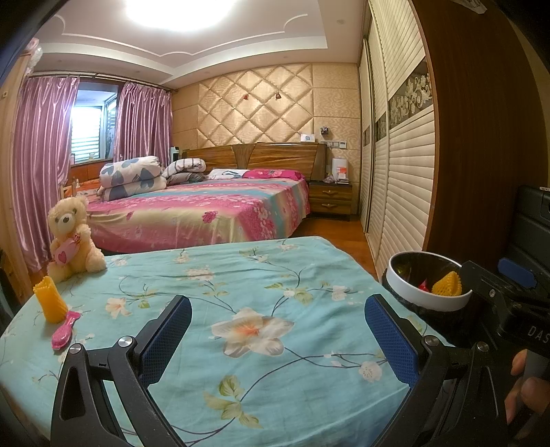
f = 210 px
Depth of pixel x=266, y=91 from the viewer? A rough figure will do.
2.4 metres
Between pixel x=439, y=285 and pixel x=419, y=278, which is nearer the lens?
Pixel x=439, y=285
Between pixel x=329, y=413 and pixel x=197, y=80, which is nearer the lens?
Pixel x=329, y=413
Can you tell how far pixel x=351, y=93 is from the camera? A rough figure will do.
2.2 metres
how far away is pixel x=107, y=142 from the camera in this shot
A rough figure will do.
2.2 metres
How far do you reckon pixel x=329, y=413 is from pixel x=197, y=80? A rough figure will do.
3.7 metres
